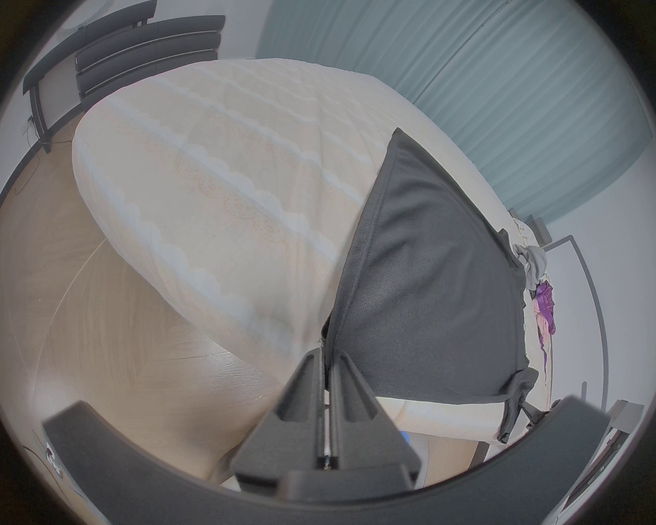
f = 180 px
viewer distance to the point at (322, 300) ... 12.4 cm.
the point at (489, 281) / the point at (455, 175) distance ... 36.0 cm.
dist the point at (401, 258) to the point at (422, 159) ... 25.5 cm.
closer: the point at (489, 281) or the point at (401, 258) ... The point at (401, 258).
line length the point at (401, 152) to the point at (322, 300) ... 28.8 cm.
